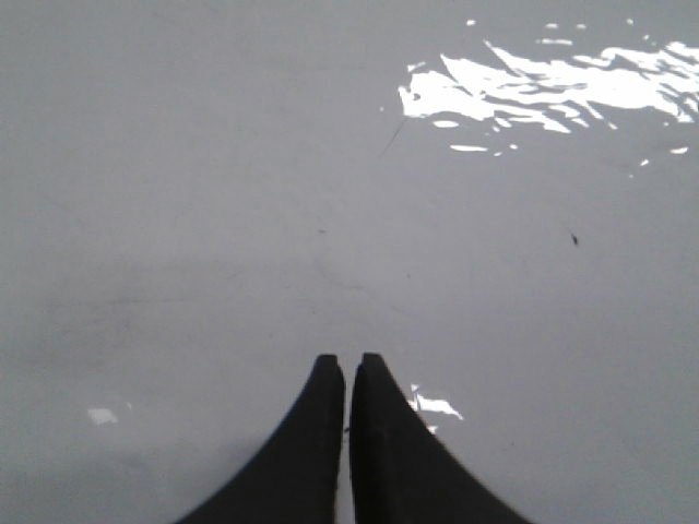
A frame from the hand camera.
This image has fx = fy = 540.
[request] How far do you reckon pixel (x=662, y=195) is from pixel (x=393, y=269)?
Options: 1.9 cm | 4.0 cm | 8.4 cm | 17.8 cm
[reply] 8.4 cm
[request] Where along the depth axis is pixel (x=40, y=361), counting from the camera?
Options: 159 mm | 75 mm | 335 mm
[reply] 159 mm
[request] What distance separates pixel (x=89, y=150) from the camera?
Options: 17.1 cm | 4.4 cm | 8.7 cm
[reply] 17.1 cm
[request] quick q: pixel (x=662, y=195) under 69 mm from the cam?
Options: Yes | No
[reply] No
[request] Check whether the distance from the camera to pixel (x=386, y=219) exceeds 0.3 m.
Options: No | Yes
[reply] No
